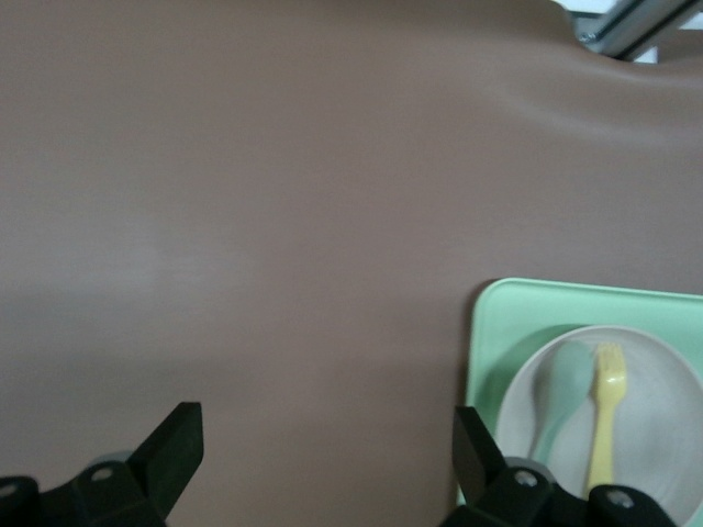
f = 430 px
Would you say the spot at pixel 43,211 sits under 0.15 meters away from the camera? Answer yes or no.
no

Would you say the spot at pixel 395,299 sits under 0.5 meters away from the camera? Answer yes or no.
yes

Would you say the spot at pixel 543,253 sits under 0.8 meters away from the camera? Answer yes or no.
yes

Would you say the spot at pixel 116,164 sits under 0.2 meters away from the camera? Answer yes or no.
no

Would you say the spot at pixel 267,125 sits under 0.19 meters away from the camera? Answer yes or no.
no

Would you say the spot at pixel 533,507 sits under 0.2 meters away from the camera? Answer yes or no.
yes

